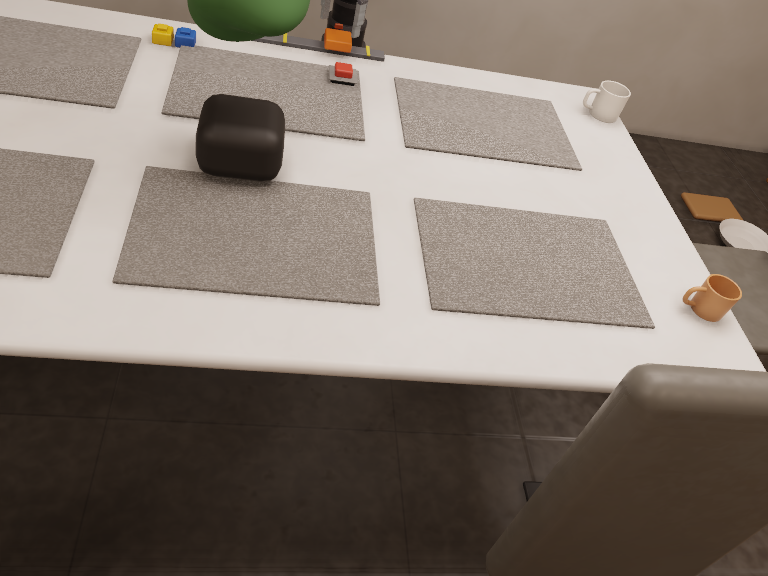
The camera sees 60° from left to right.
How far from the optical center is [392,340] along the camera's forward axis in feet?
3.94

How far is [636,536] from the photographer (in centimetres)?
107.0

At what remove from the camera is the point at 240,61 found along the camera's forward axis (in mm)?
1748

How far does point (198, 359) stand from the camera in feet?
3.59

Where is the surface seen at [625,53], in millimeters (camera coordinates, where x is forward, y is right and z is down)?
(3190, 1166, -1132)

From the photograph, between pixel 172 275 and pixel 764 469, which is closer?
pixel 764 469

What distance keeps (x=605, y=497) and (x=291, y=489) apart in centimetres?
100.4

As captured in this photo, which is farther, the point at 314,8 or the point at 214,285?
the point at 314,8

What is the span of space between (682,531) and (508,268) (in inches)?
23.03

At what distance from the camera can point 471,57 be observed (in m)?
3.15

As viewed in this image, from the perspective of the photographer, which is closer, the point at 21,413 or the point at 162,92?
the point at 162,92

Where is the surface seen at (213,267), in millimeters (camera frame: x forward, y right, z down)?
(1223, -315, -38)

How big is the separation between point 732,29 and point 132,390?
3086 mm

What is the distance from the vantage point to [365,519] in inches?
68.36

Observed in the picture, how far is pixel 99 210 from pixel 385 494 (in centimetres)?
104.1

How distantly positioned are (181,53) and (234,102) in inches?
17.33

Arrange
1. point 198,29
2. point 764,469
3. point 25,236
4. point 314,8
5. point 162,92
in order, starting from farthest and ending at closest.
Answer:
1. point 314,8
2. point 198,29
3. point 162,92
4. point 25,236
5. point 764,469

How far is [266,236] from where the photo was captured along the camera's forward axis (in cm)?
130.9

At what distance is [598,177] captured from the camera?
173.2cm

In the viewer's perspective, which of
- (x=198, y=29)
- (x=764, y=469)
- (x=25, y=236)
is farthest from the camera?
(x=198, y=29)

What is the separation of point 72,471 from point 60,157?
0.81 metres

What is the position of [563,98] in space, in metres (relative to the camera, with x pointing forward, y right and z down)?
(2.005, 0.544, -0.575)

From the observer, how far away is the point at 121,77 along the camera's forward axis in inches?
62.51
